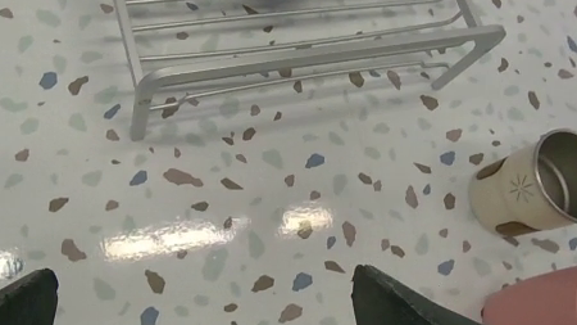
With respect to the fingers, the beige cup at <535, 175> is located on the right.
The coral-pink cup at <575, 312> is located 11.7 inches from the end effector's fingertips.
The approach-axis offset between the TCP and the beige cup at <535, 175> is 7.0 inches.
